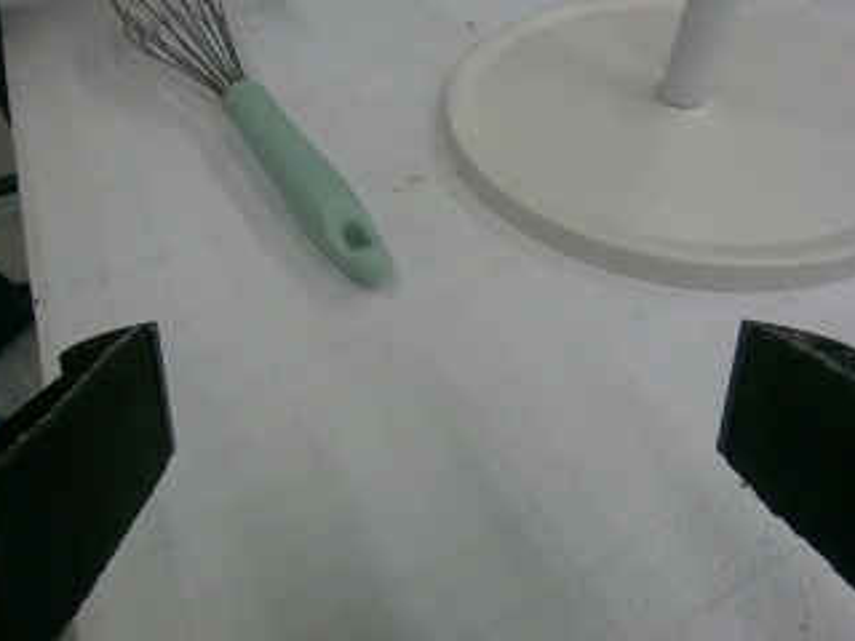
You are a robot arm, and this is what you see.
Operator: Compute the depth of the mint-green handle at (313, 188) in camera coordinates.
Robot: 22.0 centimeters
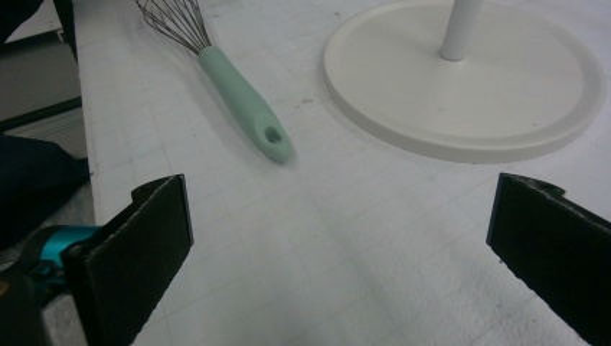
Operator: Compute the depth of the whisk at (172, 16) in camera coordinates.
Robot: 35.4 centimeters
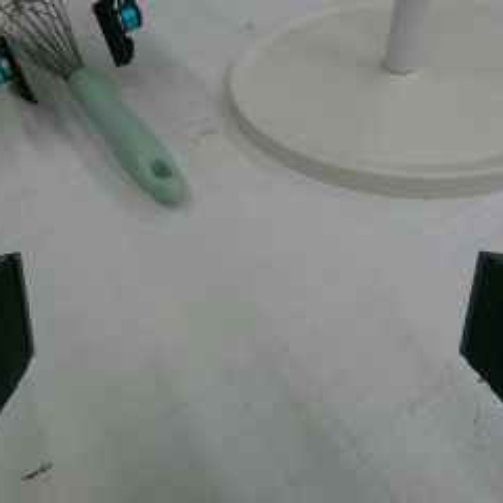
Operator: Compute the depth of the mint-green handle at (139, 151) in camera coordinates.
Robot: 23.4 centimeters
